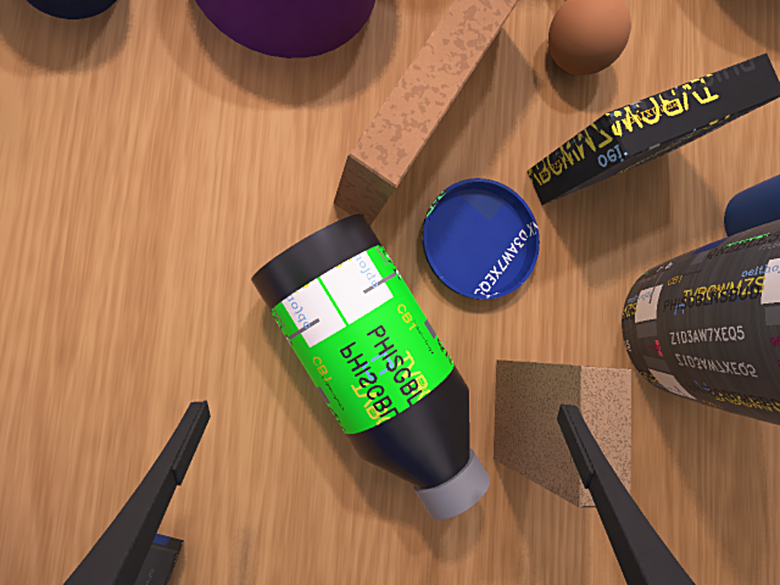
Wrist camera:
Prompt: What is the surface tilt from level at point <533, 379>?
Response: About 90 degrees

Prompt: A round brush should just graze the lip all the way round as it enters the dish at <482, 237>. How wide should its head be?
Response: About 5.7 cm

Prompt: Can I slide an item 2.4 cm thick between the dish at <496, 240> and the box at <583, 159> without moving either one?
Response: No

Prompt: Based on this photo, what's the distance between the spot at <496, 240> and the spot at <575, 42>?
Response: About 10.4 cm

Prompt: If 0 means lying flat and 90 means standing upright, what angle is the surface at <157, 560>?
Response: About 0 degrees

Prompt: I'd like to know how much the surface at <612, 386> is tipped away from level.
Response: About 0 degrees

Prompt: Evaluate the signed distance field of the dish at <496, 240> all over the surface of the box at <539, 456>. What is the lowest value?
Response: About 3.0 cm

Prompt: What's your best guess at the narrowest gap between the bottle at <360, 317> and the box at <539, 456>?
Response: About 1.4 cm

